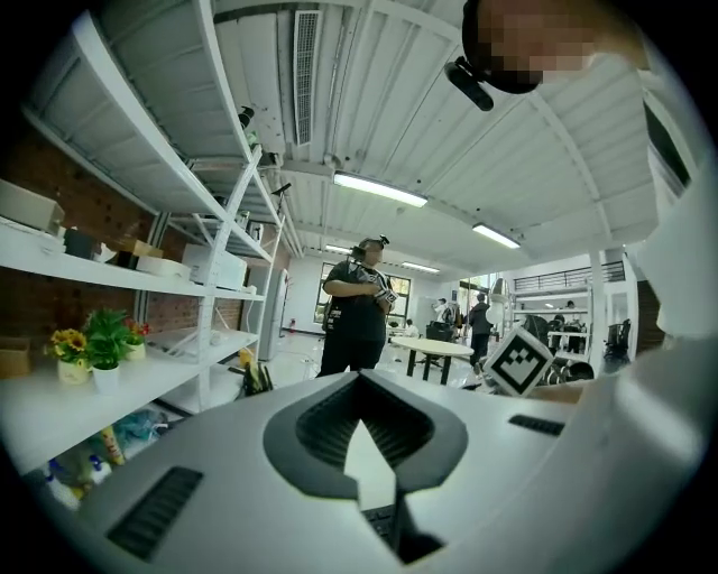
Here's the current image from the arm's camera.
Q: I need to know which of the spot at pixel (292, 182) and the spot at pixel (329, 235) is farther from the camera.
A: The spot at pixel (329, 235)
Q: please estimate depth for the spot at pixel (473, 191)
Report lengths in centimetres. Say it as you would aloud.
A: One hundred ninety-seven centimetres
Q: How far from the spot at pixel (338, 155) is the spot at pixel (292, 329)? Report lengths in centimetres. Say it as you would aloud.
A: Four hundred forty-eight centimetres
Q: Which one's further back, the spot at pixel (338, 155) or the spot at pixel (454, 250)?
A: The spot at pixel (454, 250)
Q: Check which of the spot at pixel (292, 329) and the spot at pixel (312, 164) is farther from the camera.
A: The spot at pixel (292, 329)
